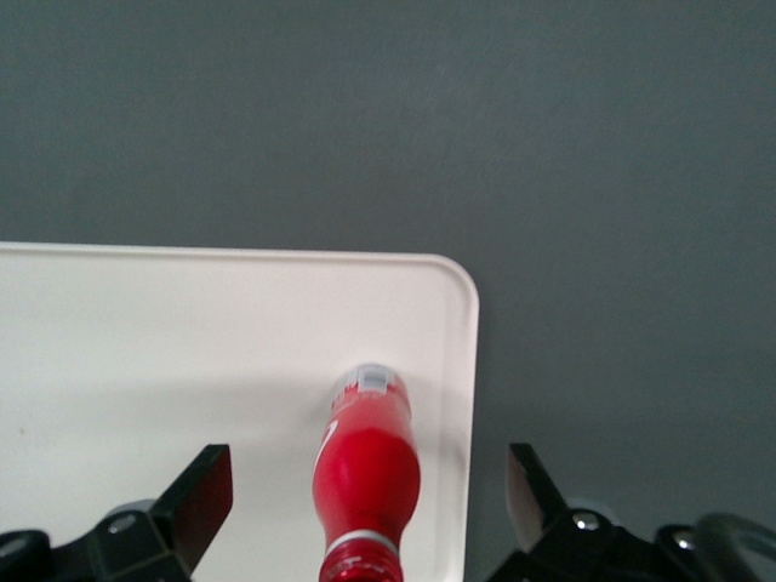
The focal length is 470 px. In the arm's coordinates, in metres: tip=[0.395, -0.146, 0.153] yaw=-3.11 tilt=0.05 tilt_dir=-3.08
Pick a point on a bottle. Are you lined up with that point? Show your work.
Bottle: pixel (367, 469)
Spot straight below the gripper: (368, 345)
Error right in the picture ≈ 0.000 m
Error up in the picture ≈ -0.017 m
Picture right, in the arm's axes = (cos(yaw), sin(yaw)) = (cos(-3.11), sin(-3.11)) = (-1.000, -0.032)
Picture up, in the arm's axes = (-sin(yaw), cos(yaw)) = (0.032, -1.000)
Move = error right × picture right + error up × picture up = 0.000 × (-1.000, -0.032) + (-0.017) × (0.032, -1.000) = (-0.001, 0.017) m
Goal = tip + move = (0.395, -0.146) + (-0.001, 0.017) = (0.394, -0.129) m
Length of the move = √((-0.001)² + 0.017²) = 0.017 m
Lined up (within 0.02 m)? 0.017 < 0.02, so yes
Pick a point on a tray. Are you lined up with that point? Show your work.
Tray: pixel (143, 357)
Spot straight below the gripper: (368, 345)
Error right in the picture ≈ -0.144 m
Error up in the picture ≈ -0.003 m
Picture right, in the arm's axes = (cos(yaw), sin(yaw)) = (cos(-3.11), sin(-3.11)) = (-1.000, -0.032)
Picture up, in the arm's axes = (-sin(yaw), cos(yaw)) = (0.032, -1.000)
Move = error right × picture right + error up × picture up = -0.144 × (-1.000, -0.032) + (-0.003) × (0.032, -1.000) = (0.144, 0.008) m
Goal = tip + move = (0.395, -0.146) + (0.144, 0.008) = (0.539, -0.138) m
Length of the move = √(0.144² + 0.008²) = 0.144 m
Lined up (within 0.02 m)? 0.144 ≥ 0.02, so no
